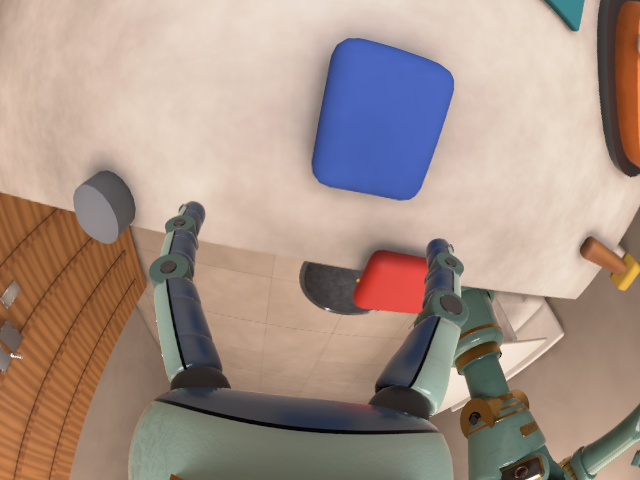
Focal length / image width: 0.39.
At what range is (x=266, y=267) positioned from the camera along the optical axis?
1.370 metres

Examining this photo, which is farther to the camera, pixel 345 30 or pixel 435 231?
pixel 435 231

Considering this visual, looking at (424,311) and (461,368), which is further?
(461,368)

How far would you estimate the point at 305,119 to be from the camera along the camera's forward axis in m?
0.112

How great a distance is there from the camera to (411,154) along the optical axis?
0.097 metres

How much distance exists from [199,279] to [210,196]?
4.982 feet

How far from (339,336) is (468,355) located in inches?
56.95

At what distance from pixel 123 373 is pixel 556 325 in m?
3.516

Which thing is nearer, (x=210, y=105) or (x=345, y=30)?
(x=345, y=30)

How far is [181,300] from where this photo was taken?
4.9cm

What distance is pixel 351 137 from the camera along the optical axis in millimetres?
93

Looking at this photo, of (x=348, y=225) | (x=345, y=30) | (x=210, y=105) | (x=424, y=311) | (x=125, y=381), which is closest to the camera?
(x=424, y=311)

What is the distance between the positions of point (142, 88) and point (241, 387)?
133.17 inches

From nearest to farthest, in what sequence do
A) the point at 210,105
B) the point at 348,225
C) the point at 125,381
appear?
the point at 210,105, the point at 348,225, the point at 125,381

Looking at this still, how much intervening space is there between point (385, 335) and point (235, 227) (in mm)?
1908

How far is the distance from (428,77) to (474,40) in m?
0.052

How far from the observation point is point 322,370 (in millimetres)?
2215

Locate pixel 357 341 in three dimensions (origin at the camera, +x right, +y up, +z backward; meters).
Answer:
(0.300, -0.812, -1.854)

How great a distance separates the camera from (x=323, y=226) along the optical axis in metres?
0.150

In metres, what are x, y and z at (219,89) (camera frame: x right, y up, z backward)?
(-0.050, 0.075, -0.100)

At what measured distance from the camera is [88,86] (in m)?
0.085

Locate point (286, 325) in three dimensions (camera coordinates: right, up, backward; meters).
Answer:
(-0.244, -0.622, -1.719)

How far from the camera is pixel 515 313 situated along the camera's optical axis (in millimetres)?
1426
